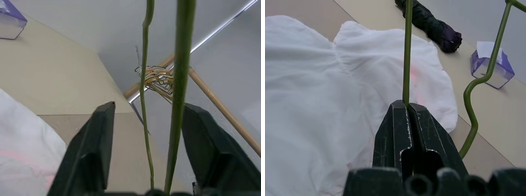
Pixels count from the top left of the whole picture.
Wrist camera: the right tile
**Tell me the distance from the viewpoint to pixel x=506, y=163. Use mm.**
The distance between the lens and pixel x=506, y=163 is 302 mm.

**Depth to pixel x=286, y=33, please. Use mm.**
Pixel x=286, y=33 appears at a camera distance of 291 mm.

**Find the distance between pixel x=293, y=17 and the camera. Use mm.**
The depth at pixel x=293, y=17 is 353 mm.

